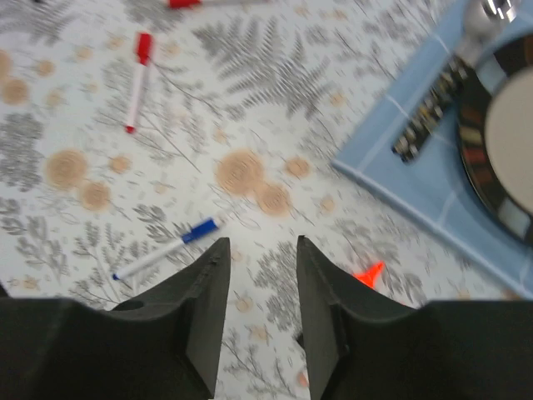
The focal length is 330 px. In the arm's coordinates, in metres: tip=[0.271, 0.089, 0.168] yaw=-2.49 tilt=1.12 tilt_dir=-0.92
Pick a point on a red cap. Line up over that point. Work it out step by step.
Red cap: at (145, 37)
Spot straight below the gripper: (267, 265)
Gap right in the image ≈ -0.124 m
Gap up in the image ≈ 0.225 m
Image right, in the arm's axes = (cos(yaw), sin(yaw)) = (cos(-2.49), sin(-2.49)) = (-0.795, -0.606)
Image up, in the arm's axes = (-sin(yaw), cos(yaw)) = (0.606, -0.795)
Move = gap right · image right + gap up · image up = -0.124 · (-0.795, -0.606) + 0.225 · (0.606, -0.795) = (0.235, -0.104) m
New position = tip + move = (0.271, 0.089) + (0.235, -0.104) = (0.506, -0.015) m
Distance to move = √(0.235² + (-0.104)²) = 0.257 m
Lined up before moving (within 0.02 m)? 0.257 ≥ 0.02, so no
